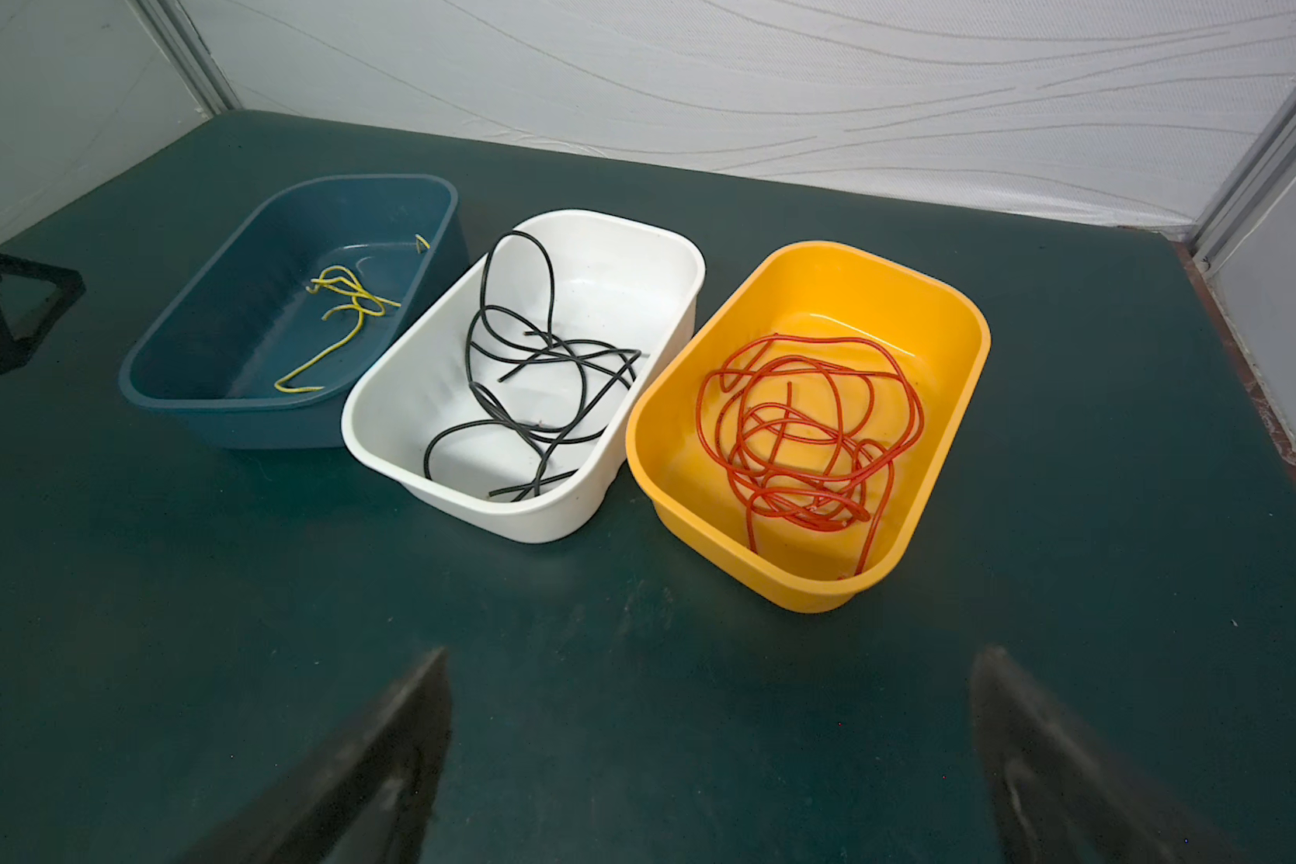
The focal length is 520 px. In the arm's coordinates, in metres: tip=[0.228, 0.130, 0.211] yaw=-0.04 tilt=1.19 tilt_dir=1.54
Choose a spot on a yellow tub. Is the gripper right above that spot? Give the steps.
Yellow tub: pixel (822, 289)
Going straight down, the gripper lands at: (709, 799)
Offset right in the picture ≈ 0.093 m
Offset up in the picture ≈ 0.307 m
Picture right, in the arm's axes = (cos(yaw), sin(yaw)) = (cos(-0.04), sin(-0.04)) = (0.999, -0.040)
Picture up, in the arm's axes = (-sin(yaw), cos(yaw)) = (0.040, 0.999)
Move = offset right · picture right + offset up · picture up = 0.093 · (0.999, -0.040) + 0.307 · (0.040, 0.999) = (0.105, 0.303) m
Goal = tip + move = (0.228, 0.130) + (0.105, 0.303) = (0.333, 0.433) m
Distance to move = √(0.105² + 0.303²) = 0.321 m
Lined up (within 0.02 m)? 0.321 ≥ 0.02, so no
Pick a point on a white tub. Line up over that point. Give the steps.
White tub: pixel (631, 270)
Going straight down, the gripper lands at: (709, 799)
Offset right in the picture ≈ -0.065 m
Offset up in the picture ≈ 0.337 m
Picture right, in the arm's axes = (cos(yaw), sin(yaw)) = (cos(-0.04), sin(-0.04)) = (0.999, -0.040)
Picture up, in the arm's axes = (-sin(yaw), cos(yaw)) = (0.040, 0.999)
Move = offset right · picture right + offset up · picture up = -0.065 · (0.999, -0.040) + 0.337 · (0.040, 0.999) = (-0.051, 0.339) m
Goal = tip + move = (0.228, 0.130) + (-0.051, 0.339) = (0.177, 0.469) m
Distance to move = √((-0.051)² + 0.339²) = 0.343 m
Already lined up (within 0.02 m)? 0.343 ≥ 0.02, so no
